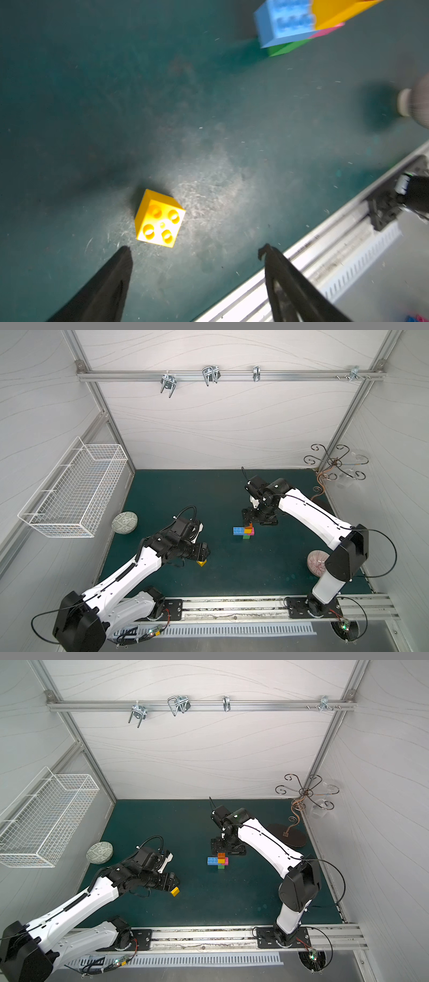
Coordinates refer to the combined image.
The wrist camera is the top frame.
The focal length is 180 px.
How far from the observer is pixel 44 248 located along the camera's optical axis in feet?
0.452

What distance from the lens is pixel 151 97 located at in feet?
0.552

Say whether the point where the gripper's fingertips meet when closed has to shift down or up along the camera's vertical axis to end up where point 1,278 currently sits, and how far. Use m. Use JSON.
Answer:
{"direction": "down", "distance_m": 0.038}

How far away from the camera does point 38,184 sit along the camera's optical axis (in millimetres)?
133

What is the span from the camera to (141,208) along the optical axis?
0.525 ft

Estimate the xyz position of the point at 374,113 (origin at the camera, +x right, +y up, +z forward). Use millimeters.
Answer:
(277, 78, 342)

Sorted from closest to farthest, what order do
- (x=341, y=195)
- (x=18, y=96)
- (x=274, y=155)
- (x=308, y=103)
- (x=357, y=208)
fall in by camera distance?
(x=18, y=96) < (x=274, y=155) < (x=308, y=103) < (x=341, y=195) < (x=357, y=208)

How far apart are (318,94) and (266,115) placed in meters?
0.100

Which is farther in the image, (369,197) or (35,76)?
(369,197)

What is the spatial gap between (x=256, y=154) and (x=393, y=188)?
32.1 cm

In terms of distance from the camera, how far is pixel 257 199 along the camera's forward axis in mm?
236

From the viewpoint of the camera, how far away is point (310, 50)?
0.261 metres

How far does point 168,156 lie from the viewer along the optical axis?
0.591ft

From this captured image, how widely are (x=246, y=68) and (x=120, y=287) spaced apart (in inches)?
8.73

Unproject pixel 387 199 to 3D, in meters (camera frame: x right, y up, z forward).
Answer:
(0.315, -0.065, 0.364)

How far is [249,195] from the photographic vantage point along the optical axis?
0.230 metres

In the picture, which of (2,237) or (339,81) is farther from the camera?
(339,81)

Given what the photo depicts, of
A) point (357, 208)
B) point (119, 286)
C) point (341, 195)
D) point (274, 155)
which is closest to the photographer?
point (119, 286)

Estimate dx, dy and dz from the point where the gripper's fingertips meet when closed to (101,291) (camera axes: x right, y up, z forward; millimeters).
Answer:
(-33, 3, -32)

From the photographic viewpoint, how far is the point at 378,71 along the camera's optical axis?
33.9cm

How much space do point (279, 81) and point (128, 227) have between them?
23.8 centimetres

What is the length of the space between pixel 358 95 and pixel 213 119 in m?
0.267

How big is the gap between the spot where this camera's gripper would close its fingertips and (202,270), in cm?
13.1

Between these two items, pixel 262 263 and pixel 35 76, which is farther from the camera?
pixel 262 263

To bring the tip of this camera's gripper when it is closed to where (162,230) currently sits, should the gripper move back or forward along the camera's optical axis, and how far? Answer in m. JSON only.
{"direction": "forward", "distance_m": 0.046}

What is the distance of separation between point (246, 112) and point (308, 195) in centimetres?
15.3

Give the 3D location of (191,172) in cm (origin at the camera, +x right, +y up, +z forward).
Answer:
(-2.6, -1.1, 19.3)
